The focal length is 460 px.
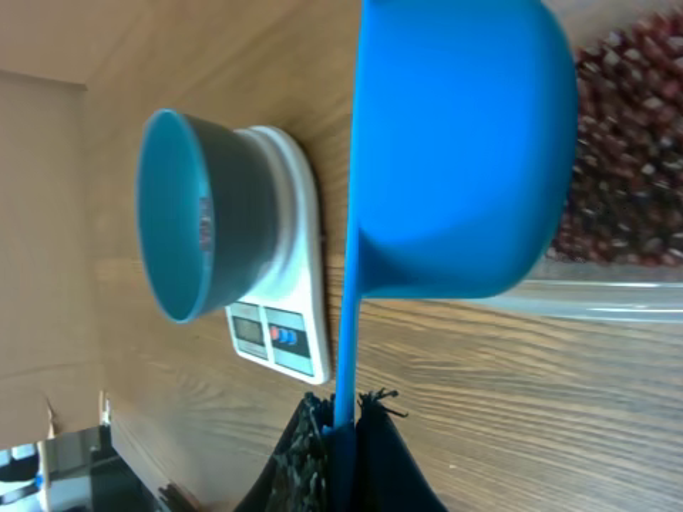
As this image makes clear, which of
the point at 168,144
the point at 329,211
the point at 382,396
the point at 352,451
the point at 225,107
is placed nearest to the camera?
the point at 352,451

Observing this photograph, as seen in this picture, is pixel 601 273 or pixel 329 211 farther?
pixel 329 211

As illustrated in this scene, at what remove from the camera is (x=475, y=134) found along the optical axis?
0.316ft

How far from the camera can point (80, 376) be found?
1.05 meters

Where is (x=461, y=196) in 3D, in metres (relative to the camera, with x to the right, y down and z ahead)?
(0.026, -0.012, 0.097)

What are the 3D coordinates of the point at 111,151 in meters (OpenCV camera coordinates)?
(-0.434, -0.198, 0.880)

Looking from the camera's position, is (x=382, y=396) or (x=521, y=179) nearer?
(x=521, y=179)

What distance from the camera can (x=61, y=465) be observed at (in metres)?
3.59

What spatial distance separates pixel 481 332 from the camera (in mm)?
272

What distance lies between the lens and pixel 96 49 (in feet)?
2.76

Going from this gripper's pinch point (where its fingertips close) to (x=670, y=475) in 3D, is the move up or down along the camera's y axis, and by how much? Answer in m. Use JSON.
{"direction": "down", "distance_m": 0.064}

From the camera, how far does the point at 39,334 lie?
3.252ft

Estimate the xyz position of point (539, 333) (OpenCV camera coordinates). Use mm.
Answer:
(107, 42, 244)

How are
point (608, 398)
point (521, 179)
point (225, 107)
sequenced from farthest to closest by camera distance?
point (225, 107) > point (608, 398) > point (521, 179)

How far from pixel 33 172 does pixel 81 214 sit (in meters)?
0.12

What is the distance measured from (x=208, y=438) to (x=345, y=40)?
516 millimetres

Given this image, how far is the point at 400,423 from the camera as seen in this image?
0.33 metres

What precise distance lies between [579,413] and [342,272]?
0.20 m

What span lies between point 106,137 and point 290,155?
2.285 ft

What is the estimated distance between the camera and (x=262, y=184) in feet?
1.14

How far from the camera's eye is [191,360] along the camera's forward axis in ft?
2.11

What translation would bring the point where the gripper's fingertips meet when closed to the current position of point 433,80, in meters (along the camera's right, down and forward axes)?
(0.017, -0.072, 0.003)

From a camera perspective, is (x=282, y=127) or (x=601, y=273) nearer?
(x=601, y=273)

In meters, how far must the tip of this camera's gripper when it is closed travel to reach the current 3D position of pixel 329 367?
0.30

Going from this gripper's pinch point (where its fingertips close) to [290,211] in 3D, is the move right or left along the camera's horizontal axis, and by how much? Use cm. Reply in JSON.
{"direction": "left", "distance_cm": 4.2}

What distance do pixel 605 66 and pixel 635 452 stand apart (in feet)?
0.57

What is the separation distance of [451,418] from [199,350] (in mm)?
408
